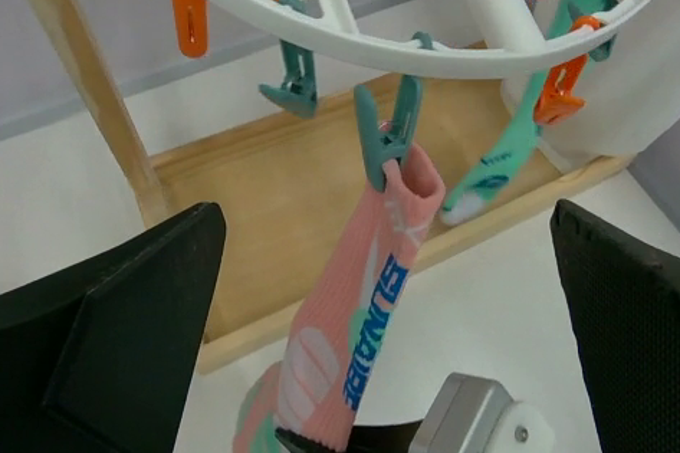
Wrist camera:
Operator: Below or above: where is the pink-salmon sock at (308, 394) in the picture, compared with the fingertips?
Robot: below
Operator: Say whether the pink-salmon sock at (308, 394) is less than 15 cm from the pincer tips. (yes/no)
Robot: no
